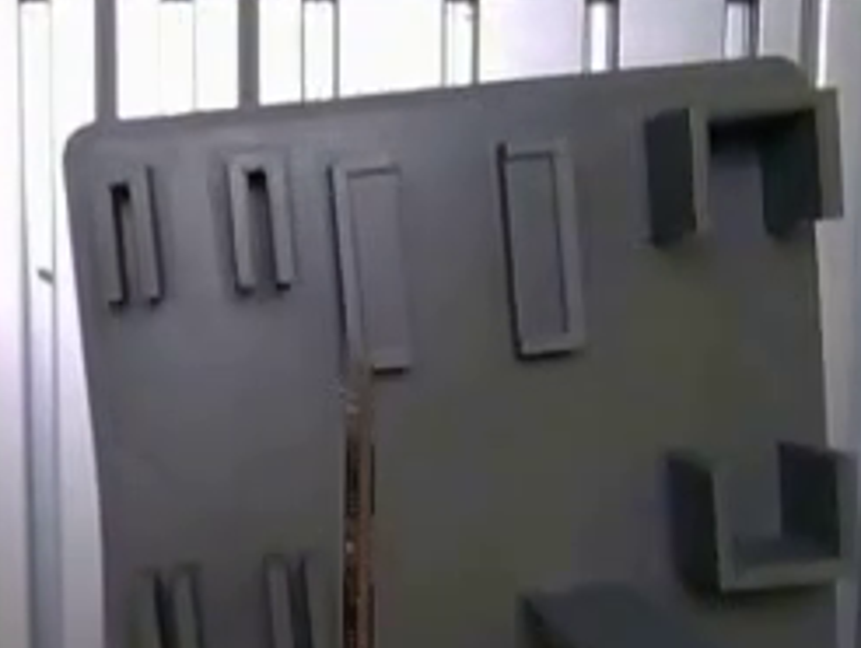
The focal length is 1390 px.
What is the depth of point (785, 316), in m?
0.39
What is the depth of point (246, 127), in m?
0.38
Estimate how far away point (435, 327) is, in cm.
38.3
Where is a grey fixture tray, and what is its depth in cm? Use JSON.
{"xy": [565, 267], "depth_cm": 37.4}
